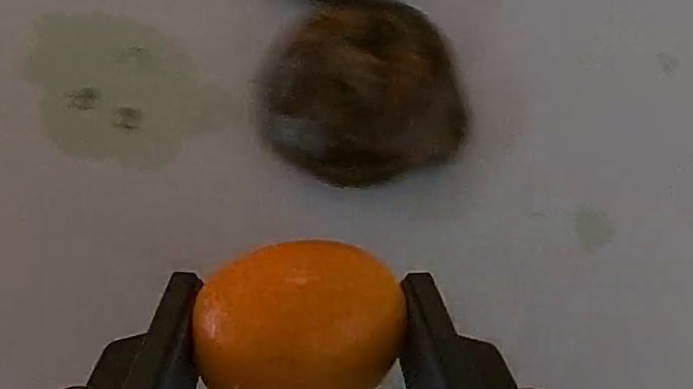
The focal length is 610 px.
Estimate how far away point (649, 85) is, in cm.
15.1
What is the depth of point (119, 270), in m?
0.15
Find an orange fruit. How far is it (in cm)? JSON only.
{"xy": [299, 326], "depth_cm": 9.4}
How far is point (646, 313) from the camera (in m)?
0.13
